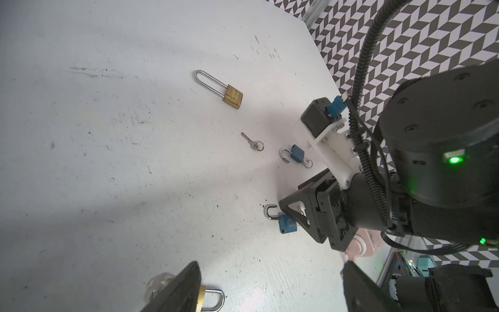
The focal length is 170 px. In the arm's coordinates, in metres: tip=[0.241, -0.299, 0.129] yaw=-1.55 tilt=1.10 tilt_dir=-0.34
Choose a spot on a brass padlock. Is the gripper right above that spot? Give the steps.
Brass padlock: pixel (232, 98)
Spot straight below the gripper: (203, 275)
Offset right in the image ~ 0.000 m
Offset up in the image ~ 0.221 m
Image right, in the arm's axes = (cos(yaw), sin(yaw)) = (cos(-1.55), sin(-1.55)) = (0.021, -1.000)
Image up, in the arm's axes = (-sin(yaw), cos(yaw)) = (1.000, 0.021)
Move = offset right * image right + offset up * image up = 0.000 * (0.021, -1.000) + 0.221 * (1.000, 0.021) = (0.221, 0.005) m
Target = tip + move = (0.241, -0.299) + (0.221, 0.005) = (0.462, -0.294) m
Distance to move = sqrt(0.221**2 + 0.005**2) = 0.221 m
Lined up (within 0.02 m)? 0.221 >= 0.02, so no
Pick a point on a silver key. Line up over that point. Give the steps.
Silver key: pixel (253, 143)
Spot straight below the gripper: (203, 275)
Offset right in the image ~ 0.046 m
Offset up in the image ~ 0.166 m
Image right, in the arm's axes = (cos(yaw), sin(yaw)) = (cos(-1.55), sin(-1.55)) = (0.021, -1.000)
Image up, in the arm's axes = (-sin(yaw), cos(yaw)) = (1.000, 0.021)
Move = offset right * image right + offset up * image up = 0.046 * (0.021, -1.000) + 0.166 * (1.000, 0.021) = (0.167, -0.043) m
Target = tip + move = (0.241, -0.299) + (0.167, -0.043) = (0.408, -0.342) m
Distance to move = sqrt(0.167**2 + (-0.043)**2) = 0.172 m
Lined up before moving (within 0.02 m)? 0.172 >= 0.02, so no
